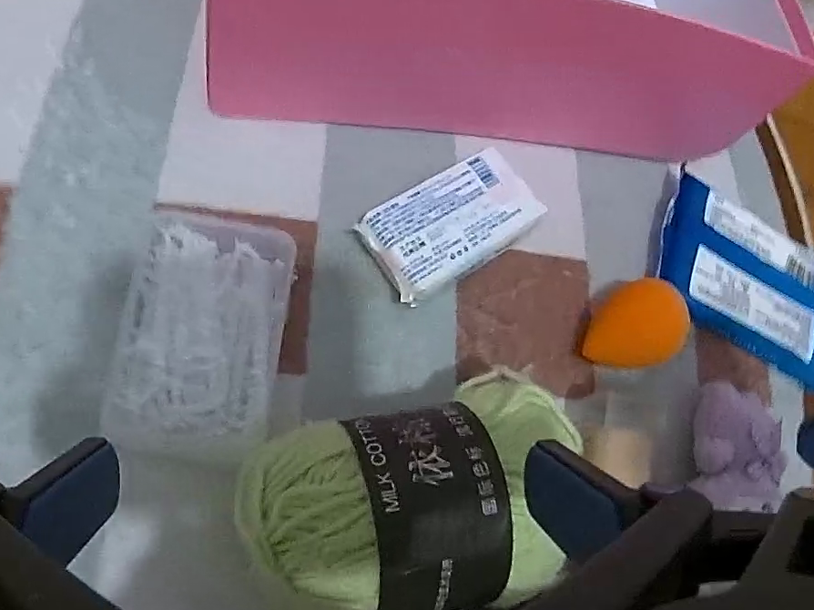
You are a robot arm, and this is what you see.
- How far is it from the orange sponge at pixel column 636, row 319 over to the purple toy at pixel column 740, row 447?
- Around 8 centimeters
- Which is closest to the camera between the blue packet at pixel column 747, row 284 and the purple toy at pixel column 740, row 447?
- The purple toy
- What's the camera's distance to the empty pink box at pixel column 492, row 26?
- Around 24 centimeters
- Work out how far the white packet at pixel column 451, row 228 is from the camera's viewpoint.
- Around 27 centimeters
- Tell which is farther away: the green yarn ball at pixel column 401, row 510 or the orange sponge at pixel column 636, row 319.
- The orange sponge
